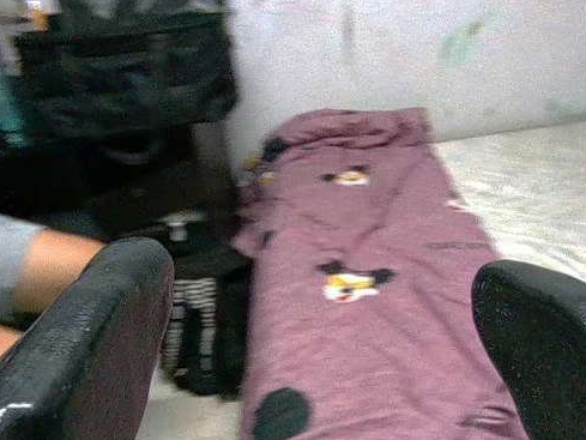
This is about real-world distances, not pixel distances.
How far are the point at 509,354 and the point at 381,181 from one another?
1099 mm

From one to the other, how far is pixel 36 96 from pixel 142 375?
108.7cm

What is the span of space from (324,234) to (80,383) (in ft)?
3.009

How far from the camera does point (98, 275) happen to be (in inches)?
3.14

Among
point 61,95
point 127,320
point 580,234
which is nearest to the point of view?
point 127,320

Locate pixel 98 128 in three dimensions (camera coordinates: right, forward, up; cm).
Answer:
(-40.5, 102.1, 18.9)

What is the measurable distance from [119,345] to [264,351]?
2.197ft

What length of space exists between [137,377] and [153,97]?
3.270 ft

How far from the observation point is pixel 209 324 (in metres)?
1.141

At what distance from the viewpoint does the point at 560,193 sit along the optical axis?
1.038 m

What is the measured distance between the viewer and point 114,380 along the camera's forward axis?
0.071 m

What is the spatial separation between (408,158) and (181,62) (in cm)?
60.6

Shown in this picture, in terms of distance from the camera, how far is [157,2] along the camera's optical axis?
128.4 centimetres

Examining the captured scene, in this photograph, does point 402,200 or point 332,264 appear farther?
point 402,200

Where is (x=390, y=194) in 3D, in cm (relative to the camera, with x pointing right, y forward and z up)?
(21.6, 109.1, 5.6)

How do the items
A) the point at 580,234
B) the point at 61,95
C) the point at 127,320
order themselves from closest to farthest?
the point at 127,320 < the point at 580,234 < the point at 61,95

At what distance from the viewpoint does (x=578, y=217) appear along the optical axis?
935 millimetres

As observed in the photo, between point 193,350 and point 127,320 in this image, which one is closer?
point 127,320

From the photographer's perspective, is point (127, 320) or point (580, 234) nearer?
point (127, 320)

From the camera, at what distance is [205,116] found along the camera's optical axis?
1.051m

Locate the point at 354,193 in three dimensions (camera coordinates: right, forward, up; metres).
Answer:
(0.140, 1.129, 0.060)

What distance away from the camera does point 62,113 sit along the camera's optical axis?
1015mm

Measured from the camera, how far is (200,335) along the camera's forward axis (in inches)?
44.94
